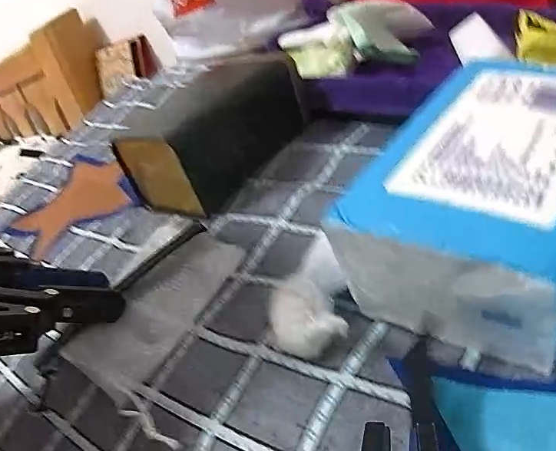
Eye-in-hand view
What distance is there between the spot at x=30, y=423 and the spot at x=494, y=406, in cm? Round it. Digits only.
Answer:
24
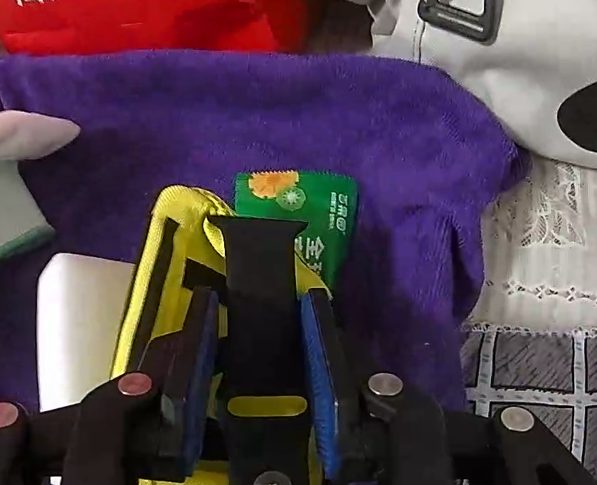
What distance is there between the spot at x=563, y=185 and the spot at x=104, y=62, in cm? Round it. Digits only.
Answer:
25
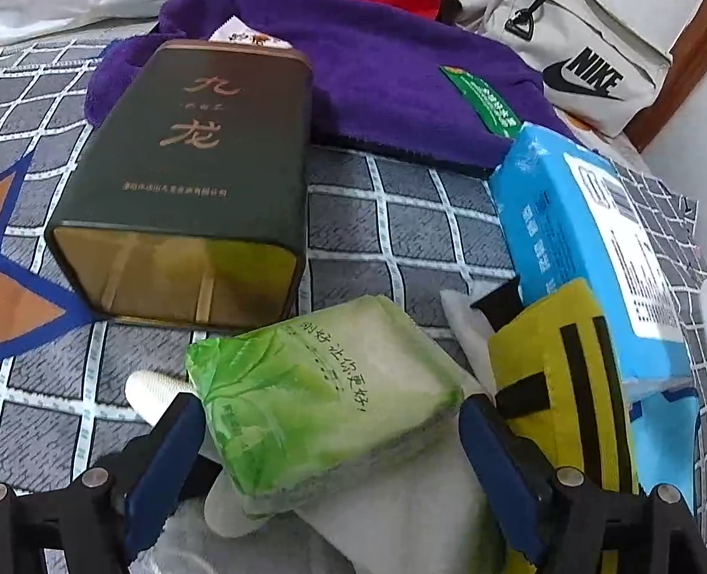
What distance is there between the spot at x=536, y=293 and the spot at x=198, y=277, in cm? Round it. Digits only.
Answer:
16
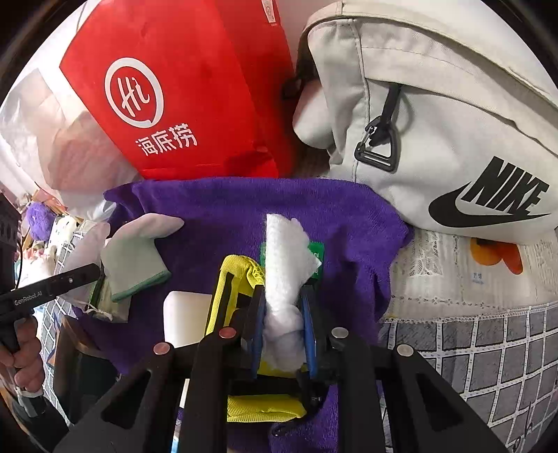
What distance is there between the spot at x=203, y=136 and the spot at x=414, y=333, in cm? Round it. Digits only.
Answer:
24
